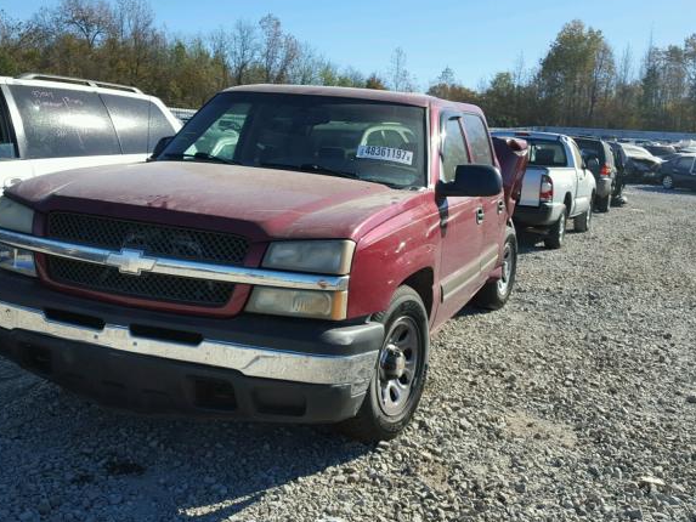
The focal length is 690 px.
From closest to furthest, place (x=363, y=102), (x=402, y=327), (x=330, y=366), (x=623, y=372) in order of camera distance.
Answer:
(x=330, y=366) < (x=402, y=327) < (x=363, y=102) < (x=623, y=372)

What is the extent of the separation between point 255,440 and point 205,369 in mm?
917

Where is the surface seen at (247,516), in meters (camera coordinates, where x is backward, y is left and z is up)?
(-2.97, 0.43, -1.09)

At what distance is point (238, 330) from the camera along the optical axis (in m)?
2.86

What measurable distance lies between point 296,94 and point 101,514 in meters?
2.83

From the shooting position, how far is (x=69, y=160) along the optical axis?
20.1ft

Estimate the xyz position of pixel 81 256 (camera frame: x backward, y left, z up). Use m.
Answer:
(-3.07, 1.19, 0.02)

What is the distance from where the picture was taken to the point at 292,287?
9.47 ft

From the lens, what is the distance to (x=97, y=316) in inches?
118

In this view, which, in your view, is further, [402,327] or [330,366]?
[402,327]

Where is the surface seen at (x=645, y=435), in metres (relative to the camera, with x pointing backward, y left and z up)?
(-4.24, -1.79, -1.05)

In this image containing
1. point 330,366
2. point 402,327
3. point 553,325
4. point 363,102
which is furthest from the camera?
point 553,325

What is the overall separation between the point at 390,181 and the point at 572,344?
9.58 ft

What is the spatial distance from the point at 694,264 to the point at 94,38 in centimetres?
4957

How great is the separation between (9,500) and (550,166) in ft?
35.4

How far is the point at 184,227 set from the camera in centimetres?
295

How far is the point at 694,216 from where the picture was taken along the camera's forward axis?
19.9 meters

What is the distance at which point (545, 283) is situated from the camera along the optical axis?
28.5 feet

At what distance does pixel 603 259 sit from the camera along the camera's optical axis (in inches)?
430

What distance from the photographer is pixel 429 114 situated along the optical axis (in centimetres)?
449

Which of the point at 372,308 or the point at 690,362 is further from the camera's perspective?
the point at 690,362

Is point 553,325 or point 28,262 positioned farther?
point 553,325

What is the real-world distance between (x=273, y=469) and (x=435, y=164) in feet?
6.68
